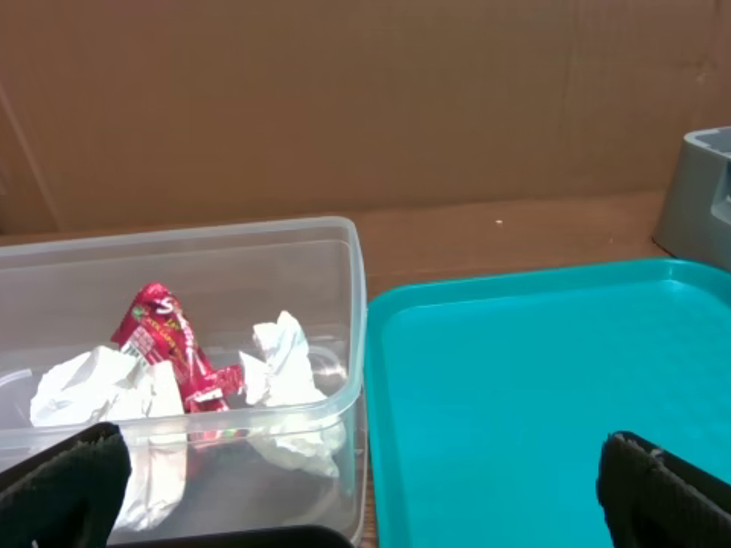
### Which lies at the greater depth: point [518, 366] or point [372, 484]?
Point [518, 366]

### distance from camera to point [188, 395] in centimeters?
Approximately 29.8 centimetres

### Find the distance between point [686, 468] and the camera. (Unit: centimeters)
Approximately 7.6 centimetres

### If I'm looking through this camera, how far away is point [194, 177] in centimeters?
Approximately 62.4 centimetres

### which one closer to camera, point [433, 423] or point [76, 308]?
Point [433, 423]

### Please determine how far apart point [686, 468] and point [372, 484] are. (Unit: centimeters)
Approximately 22.3 centimetres

